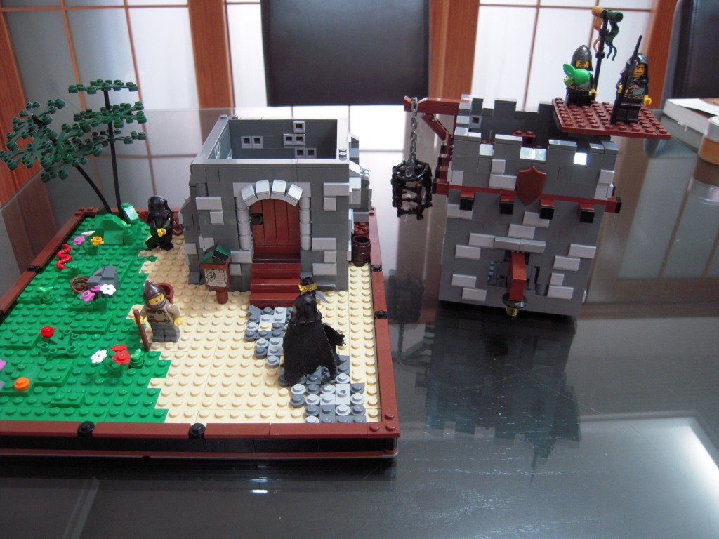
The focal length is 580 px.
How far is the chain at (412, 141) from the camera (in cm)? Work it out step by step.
Opposite edges: (415, 97), (411, 176)
Real size ≈ 5.9 cm
Size in pixels = √((415 - 411)² + (176 - 97)²) = 79 px
Distance = focal length × real size / size in pixels = 580 × 5.9 / 79 = 43.3 cm
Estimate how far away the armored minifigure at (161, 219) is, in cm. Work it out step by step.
Opposite edges: (160, 196), (159, 247)
Real size ≈ 3.9 cm
Size in pixels = √((160 - 159)² + (247 - 196)²) = 51 px
Distance = focal length × real size / size in pixels = 580 × 3.9 / 51 = 44.4 cm
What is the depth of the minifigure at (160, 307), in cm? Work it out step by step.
Opposite edges: (161, 283), (161, 342)
Real size ≈ 3.5 cm
Size in pixels = 342 - 283 = 59 px
Distance = focal length × real size / size in pixels = 580 × 3.5 / 59 = 34.4 cm
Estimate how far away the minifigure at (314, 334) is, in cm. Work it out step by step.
Opposite edges: (312, 278), (284, 384)
Real size ≈ 6.1 cm
Size in pixels = √((312 - 284)² + (384 - 278)²) = 110 px
Distance = focal length × real size / size in pixels = 580 × 6.1 / 110 = 32.2 cm
